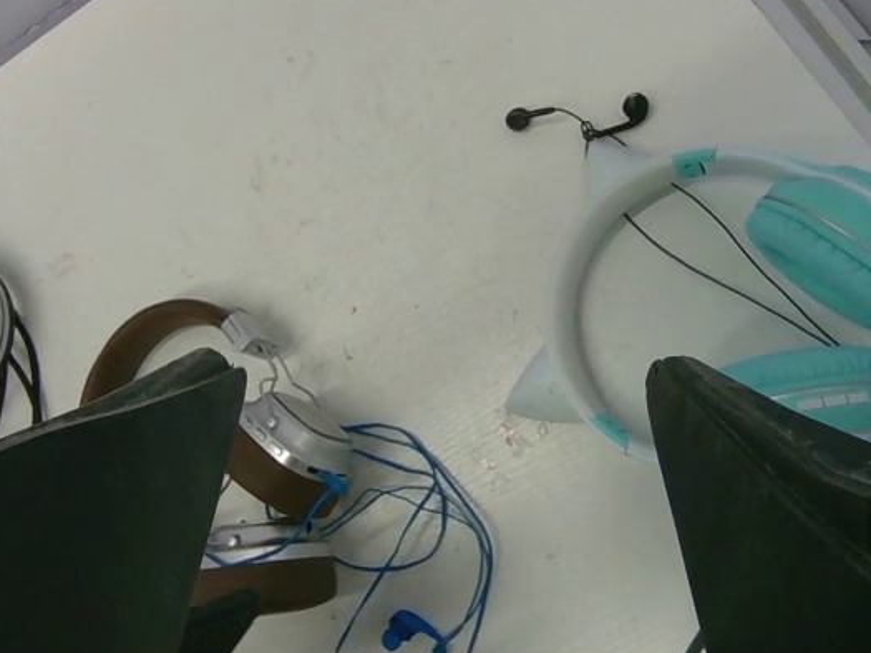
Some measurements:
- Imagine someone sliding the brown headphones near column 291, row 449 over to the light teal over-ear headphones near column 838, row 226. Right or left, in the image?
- right
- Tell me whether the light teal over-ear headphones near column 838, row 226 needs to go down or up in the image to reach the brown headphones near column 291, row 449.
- down
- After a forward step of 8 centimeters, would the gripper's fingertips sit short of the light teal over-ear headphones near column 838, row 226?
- yes
